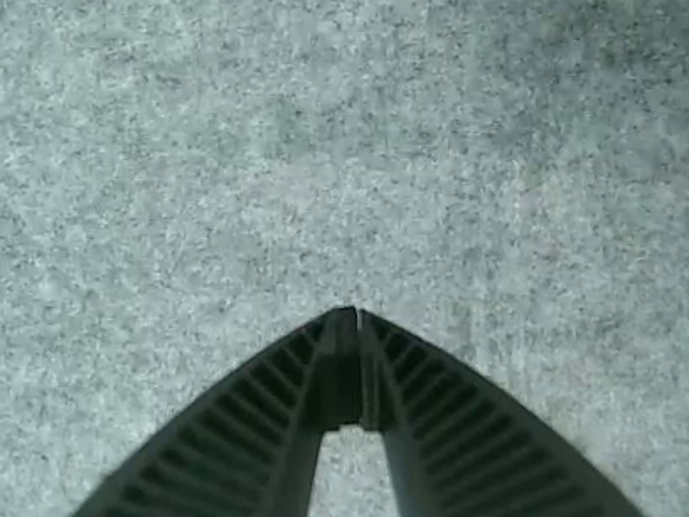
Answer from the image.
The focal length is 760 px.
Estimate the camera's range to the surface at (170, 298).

~253 mm

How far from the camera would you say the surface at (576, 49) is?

~212 mm

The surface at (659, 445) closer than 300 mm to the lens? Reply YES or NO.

YES

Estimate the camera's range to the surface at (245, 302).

~248 mm

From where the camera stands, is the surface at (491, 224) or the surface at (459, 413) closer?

The surface at (459, 413)

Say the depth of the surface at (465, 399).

~107 mm

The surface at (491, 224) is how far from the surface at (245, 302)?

~82 mm

